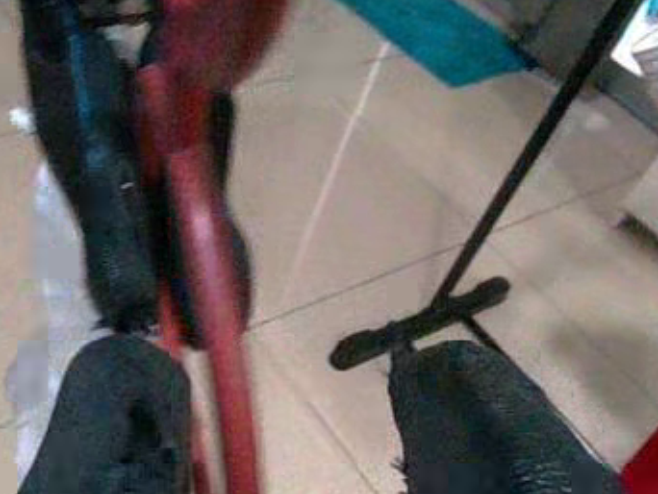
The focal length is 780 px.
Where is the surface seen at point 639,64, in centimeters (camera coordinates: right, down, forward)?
(28.8, -17.0, 77.8)

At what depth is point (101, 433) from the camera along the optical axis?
71 millimetres

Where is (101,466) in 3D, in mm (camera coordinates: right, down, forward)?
(-21, 20, 68)

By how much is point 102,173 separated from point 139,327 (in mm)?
26

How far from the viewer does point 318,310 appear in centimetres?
116.3

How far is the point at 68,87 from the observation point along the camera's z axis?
0.130 m

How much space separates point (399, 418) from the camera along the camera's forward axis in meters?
0.100

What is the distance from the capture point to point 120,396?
3.04 inches

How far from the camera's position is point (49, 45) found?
135mm

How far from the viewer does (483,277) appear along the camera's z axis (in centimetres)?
130.5

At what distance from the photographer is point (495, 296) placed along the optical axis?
4.014 ft

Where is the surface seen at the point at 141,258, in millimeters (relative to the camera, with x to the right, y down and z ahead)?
(-29, 2, 116)

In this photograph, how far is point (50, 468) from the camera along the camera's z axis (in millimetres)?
67
